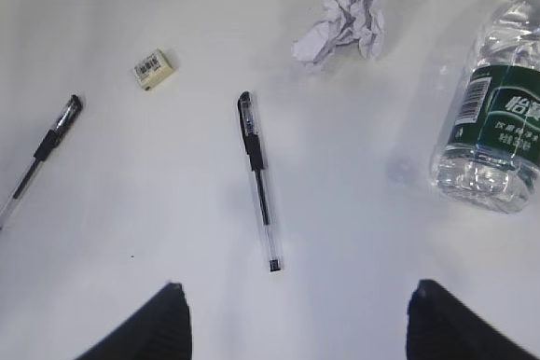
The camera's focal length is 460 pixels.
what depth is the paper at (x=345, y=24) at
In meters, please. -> The paper at (x=345, y=24) sits about 0.338 meters away.
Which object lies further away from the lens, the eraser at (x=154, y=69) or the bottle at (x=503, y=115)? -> Farther: the eraser
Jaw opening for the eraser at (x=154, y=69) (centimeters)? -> It's about 3.3 centimeters across.
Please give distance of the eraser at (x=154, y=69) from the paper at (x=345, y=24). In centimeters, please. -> Just about 17.6 centimeters.
